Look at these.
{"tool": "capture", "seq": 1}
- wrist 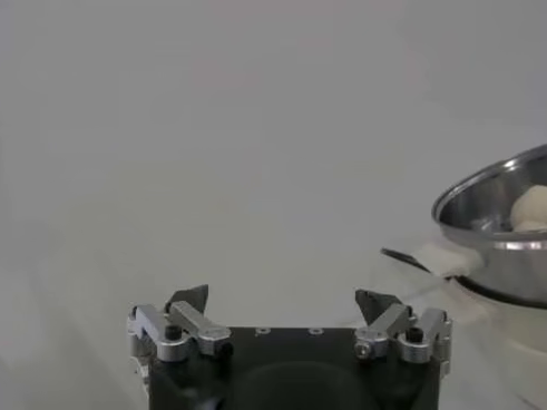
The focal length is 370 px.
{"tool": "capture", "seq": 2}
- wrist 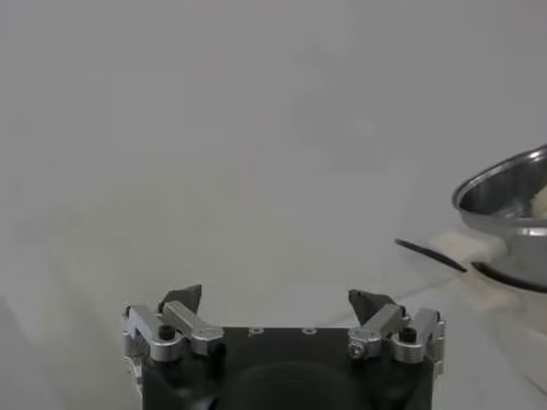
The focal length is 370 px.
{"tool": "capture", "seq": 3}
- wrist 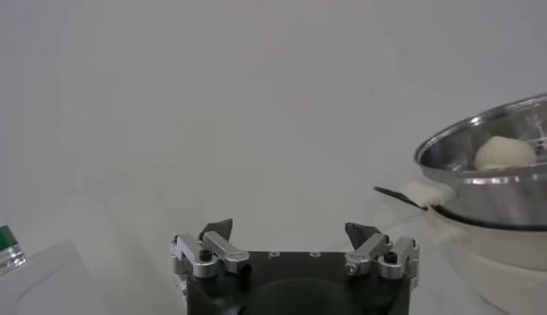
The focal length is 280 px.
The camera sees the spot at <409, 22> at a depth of 0.621 m.
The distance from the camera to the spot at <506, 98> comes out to 0.651 m.
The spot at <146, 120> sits 0.691 m from the camera.
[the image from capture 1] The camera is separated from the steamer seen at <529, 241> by 0.313 m.
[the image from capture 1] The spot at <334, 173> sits 0.671 m from the camera.
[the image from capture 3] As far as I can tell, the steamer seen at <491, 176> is 0.306 m from the camera.
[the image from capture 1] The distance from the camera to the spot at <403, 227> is 0.689 m.
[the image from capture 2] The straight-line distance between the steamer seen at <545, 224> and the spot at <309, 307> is 0.475 m.
